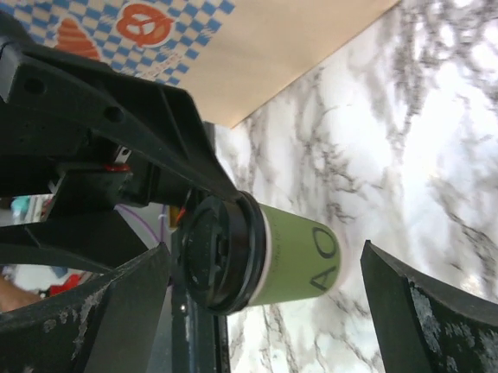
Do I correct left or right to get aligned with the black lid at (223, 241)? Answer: left
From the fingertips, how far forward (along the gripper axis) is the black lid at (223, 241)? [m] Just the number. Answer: 0.043
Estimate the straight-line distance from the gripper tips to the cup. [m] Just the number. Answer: 0.062
